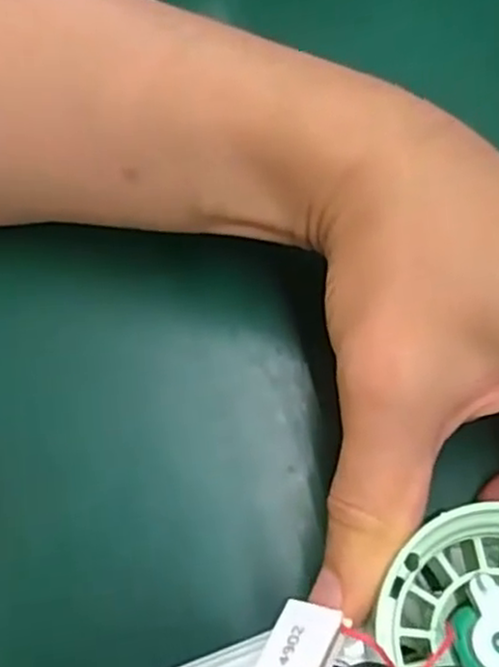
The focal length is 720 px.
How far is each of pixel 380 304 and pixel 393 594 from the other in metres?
0.068

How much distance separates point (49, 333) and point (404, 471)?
0.482 feet

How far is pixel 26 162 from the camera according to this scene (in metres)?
0.224

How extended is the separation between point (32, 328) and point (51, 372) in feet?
0.062

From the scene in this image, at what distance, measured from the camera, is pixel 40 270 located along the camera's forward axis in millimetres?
267

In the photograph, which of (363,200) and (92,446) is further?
(92,446)

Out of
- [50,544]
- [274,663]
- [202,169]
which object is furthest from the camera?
[50,544]

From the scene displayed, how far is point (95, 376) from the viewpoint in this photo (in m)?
0.255

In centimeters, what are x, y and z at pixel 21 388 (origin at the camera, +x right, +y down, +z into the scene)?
(-8.2, 1.9, 25.6)

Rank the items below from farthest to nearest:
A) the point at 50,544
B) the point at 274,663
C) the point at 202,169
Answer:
the point at 50,544 → the point at 202,169 → the point at 274,663

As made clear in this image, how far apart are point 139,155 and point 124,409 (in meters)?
0.090

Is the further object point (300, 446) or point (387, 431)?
point (300, 446)

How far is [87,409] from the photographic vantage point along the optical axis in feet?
0.824

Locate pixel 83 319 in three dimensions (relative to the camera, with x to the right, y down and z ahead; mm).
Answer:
(-61, -5, 262)

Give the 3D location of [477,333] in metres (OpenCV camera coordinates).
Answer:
(0.052, 0.000, 0.164)

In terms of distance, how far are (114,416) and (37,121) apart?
101 mm

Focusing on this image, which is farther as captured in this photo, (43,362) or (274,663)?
(43,362)

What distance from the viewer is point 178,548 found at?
235 millimetres

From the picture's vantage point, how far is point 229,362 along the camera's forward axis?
25.0 cm

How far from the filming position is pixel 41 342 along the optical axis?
26.0cm

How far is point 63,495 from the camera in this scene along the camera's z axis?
242mm

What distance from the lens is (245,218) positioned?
0.699 ft

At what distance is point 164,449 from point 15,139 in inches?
4.38
